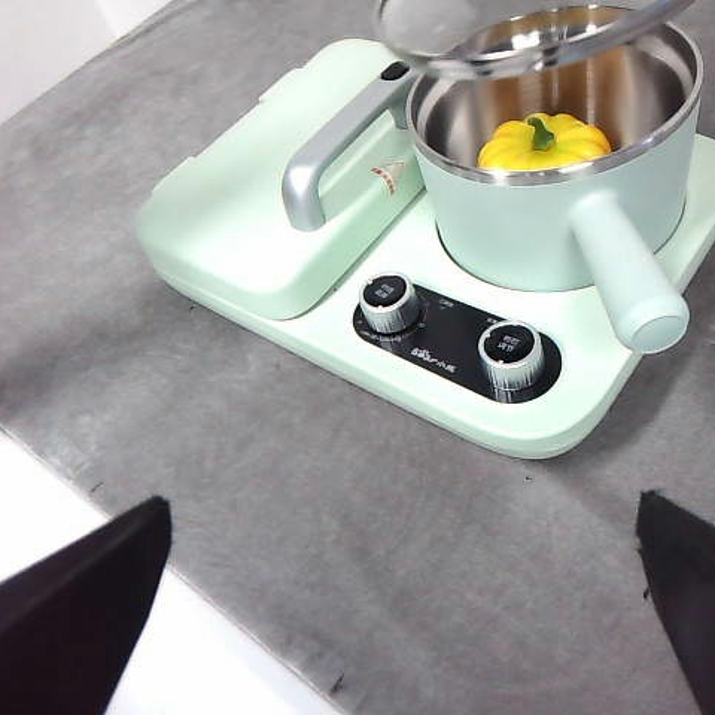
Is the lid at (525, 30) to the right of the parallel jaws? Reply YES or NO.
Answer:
YES
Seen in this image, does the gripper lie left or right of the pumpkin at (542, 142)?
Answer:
left
